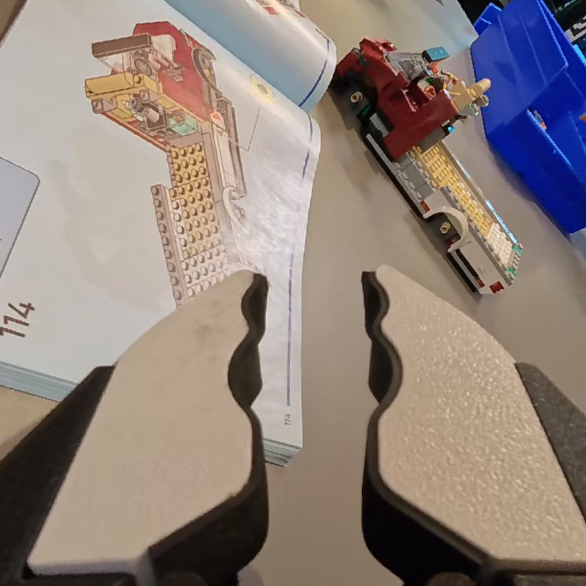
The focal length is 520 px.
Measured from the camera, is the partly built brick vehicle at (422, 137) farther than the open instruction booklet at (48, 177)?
Yes

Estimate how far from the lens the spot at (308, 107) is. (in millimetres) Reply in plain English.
Its depth is about 278mm.

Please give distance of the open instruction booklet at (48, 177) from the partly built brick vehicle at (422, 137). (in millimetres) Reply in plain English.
roughly 238mm

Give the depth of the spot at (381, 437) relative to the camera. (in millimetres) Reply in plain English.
Looks like 78mm.

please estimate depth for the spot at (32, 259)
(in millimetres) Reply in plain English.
The depth is 148mm.

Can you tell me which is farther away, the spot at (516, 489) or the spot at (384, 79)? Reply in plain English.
The spot at (384, 79) is the farther one.

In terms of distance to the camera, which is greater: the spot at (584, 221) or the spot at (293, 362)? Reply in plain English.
That's the spot at (584, 221).

